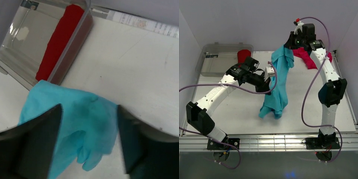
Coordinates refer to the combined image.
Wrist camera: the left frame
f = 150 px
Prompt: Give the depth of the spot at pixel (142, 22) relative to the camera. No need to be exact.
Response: approximately 41 centimetres

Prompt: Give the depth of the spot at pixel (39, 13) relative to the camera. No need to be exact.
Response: approximately 60 centimetres

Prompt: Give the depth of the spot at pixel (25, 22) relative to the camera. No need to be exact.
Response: approximately 63 centimetres

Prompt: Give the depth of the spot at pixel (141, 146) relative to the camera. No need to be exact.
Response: approximately 7 centimetres

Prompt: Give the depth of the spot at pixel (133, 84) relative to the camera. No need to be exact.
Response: approximately 39 centimetres

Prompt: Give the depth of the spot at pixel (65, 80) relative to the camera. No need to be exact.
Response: approximately 49 centimetres

